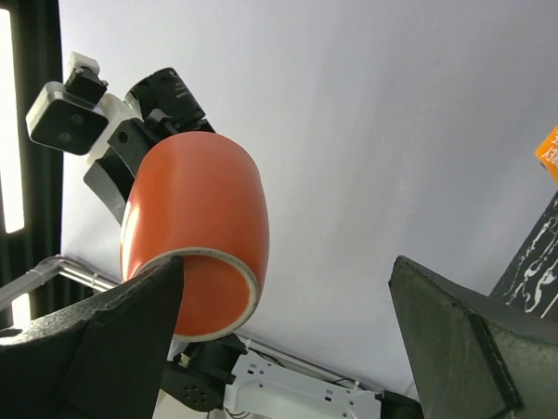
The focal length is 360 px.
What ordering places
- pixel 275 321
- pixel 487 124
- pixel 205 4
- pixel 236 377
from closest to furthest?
pixel 236 377 < pixel 487 124 < pixel 205 4 < pixel 275 321

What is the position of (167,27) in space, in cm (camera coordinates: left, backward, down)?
(19.7, -64.7, -32.2)

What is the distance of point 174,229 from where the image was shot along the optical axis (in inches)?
6.12

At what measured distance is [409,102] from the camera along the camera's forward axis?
0.584 metres

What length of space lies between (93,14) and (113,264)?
54.6cm

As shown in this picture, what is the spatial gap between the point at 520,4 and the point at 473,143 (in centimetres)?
19.8

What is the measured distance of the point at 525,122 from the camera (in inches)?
21.45

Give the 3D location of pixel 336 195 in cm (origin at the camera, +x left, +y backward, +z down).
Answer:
(-10.8, -68.1, -2.6)

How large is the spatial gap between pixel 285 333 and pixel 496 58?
674 millimetres

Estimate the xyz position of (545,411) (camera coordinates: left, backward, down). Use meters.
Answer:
(-0.045, -0.060, 0.034)

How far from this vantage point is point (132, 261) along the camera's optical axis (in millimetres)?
158

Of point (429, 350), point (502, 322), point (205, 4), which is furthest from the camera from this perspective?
point (205, 4)

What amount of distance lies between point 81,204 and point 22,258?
5.405 feet

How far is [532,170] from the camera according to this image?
0.566 m

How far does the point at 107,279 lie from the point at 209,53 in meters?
0.604

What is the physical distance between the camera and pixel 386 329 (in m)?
0.763

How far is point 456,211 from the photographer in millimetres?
628

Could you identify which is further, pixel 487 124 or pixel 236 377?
pixel 487 124

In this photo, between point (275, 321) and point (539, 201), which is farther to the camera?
point (275, 321)

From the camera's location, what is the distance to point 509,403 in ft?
0.218

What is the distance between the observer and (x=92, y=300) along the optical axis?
96 mm

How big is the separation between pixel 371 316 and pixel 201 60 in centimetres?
60.5

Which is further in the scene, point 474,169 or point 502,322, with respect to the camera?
point 474,169
